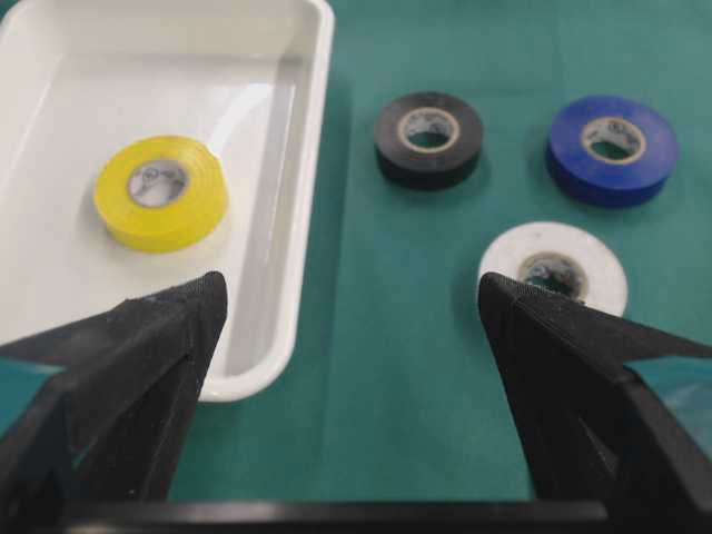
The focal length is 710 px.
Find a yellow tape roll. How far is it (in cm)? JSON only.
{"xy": [159, 191], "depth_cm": 43.2}
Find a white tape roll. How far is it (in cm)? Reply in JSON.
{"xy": [554, 256], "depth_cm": 38.6}
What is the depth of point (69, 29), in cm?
50.2
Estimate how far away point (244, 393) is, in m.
0.326
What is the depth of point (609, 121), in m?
0.438
